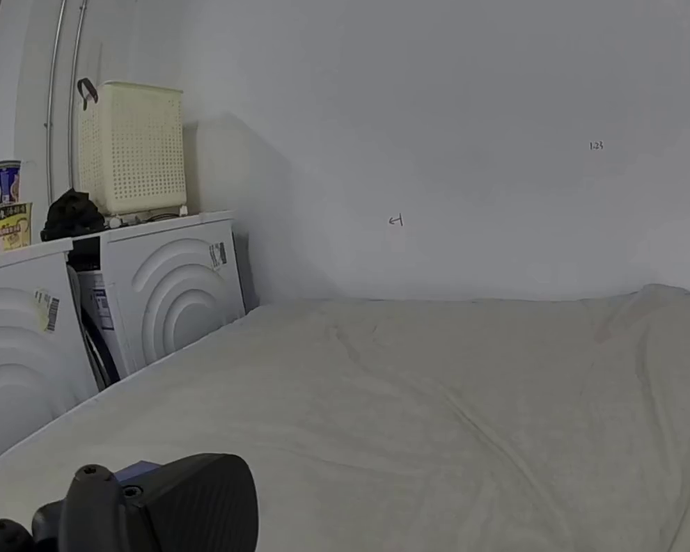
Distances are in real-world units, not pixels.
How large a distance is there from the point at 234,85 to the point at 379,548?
5.294 feet

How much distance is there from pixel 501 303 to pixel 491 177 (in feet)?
1.261

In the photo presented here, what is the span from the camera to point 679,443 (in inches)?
13.28

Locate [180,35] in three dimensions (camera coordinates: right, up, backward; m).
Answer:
(-0.859, 1.080, -1.602)

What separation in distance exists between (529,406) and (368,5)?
1318 millimetres

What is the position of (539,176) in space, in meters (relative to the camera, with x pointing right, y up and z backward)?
(0.558, 0.298, -1.037)

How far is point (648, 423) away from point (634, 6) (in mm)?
1194

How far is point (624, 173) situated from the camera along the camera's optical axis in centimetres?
91.5

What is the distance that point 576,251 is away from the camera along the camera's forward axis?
40.45 inches

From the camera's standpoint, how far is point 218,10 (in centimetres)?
147.5

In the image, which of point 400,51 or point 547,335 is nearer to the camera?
point 547,335

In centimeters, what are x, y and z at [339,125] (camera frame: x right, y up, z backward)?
(-3.8, 50.6, -130.5)

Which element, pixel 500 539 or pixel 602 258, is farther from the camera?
pixel 602 258

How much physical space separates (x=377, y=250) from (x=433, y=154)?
36.9 centimetres

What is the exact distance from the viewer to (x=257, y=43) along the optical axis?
1.405 meters

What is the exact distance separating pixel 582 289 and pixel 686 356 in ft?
1.801

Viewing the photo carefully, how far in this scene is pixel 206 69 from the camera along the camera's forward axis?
60.97 inches

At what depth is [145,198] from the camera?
1.341 metres

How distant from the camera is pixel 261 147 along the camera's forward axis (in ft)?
4.827

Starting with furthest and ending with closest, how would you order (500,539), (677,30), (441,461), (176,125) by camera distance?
(176,125) → (677,30) → (441,461) → (500,539)

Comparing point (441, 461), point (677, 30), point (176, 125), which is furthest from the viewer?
point (176, 125)

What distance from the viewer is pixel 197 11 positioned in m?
1.533
